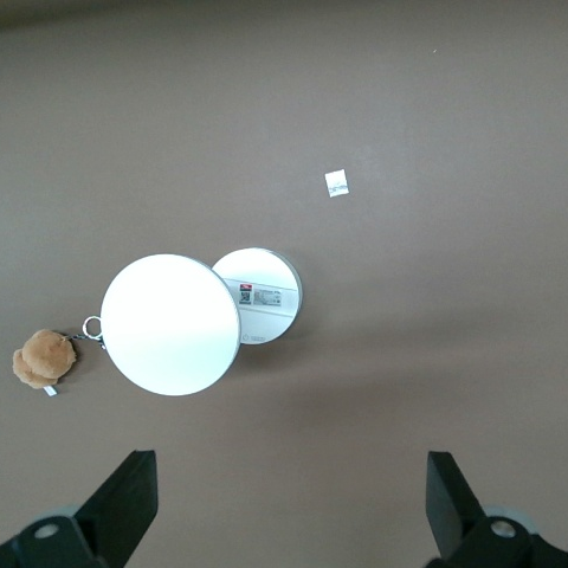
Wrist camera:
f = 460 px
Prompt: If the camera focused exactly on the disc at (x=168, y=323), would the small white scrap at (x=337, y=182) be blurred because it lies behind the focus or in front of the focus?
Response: behind the focus

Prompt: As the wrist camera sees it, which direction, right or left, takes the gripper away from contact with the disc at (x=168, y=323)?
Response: right

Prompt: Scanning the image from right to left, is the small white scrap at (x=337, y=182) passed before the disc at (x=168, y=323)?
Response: yes

